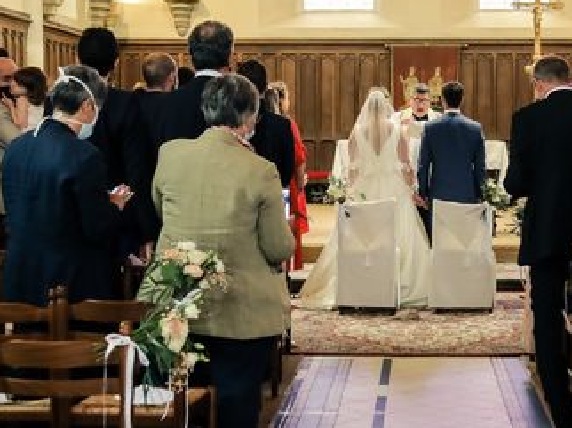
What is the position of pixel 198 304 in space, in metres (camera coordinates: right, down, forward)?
(-0.32, 0.33, 4.74)

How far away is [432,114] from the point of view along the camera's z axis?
40.1 ft

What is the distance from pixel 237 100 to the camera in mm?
5022

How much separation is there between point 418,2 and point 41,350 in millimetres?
17275

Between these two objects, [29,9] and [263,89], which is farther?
[29,9]

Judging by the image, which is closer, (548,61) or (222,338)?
(222,338)

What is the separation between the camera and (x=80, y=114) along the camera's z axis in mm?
5341

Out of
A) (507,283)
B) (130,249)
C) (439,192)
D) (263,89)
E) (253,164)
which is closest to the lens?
(253,164)

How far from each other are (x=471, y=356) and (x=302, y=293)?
267 cm

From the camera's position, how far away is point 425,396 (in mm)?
7766

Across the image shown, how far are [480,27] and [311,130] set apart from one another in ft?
10.5

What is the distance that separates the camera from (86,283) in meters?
5.40

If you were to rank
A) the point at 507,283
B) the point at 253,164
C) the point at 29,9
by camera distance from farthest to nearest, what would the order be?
the point at 29,9 > the point at 507,283 > the point at 253,164

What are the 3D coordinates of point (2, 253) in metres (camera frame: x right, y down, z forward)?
(-1.34, 0.18, 6.26)

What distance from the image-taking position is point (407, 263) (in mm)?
11009

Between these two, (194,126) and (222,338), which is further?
(194,126)

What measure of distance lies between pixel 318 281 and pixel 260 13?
10.3 metres

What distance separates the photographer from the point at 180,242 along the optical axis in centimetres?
481

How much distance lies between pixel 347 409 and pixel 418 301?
11.9ft

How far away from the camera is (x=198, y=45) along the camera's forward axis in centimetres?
603

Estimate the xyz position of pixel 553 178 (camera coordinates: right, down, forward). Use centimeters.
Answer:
(136, -18, 649)

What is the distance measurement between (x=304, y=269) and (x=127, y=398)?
9775 mm

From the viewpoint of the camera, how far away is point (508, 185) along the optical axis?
6.64 meters
